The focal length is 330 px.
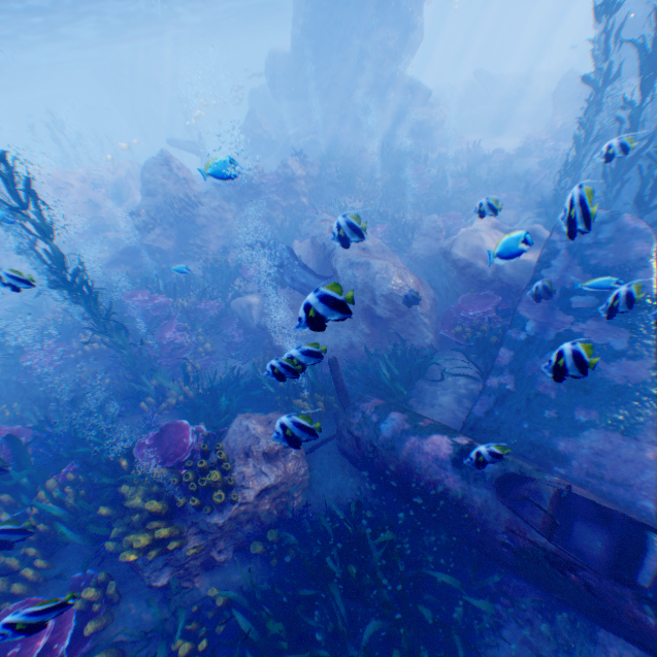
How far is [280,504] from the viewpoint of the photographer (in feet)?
19.2

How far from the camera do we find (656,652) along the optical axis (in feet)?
10.8

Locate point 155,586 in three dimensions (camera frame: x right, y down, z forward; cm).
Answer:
(-253, 377, 483)

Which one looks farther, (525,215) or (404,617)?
(525,215)

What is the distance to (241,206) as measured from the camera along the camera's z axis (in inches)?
613

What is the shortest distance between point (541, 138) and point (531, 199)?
9.76m

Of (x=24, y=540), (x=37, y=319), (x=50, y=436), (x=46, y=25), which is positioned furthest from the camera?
(x=46, y=25)

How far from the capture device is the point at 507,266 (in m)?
8.54

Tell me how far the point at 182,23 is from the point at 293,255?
126 ft

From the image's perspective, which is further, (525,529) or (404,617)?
(404,617)

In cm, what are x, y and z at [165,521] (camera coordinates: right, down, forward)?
(-237, 280, 480)

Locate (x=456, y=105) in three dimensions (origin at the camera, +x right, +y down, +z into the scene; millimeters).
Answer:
(12638, -22044, 32597)

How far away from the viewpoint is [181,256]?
1473 cm

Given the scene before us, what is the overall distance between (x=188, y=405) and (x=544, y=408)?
24.9 feet

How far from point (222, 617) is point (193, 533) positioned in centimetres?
118

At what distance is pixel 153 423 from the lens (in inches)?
319

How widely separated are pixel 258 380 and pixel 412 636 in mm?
6043

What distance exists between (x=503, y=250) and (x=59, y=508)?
25.6 ft

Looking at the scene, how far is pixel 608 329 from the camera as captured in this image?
6036 millimetres

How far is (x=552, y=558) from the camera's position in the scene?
374 centimetres

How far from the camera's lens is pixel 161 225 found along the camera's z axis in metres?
14.2

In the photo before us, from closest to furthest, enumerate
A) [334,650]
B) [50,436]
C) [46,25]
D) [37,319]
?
[334,650] < [50,436] < [37,319] < [46,25]

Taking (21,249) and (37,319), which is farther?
(37,319)
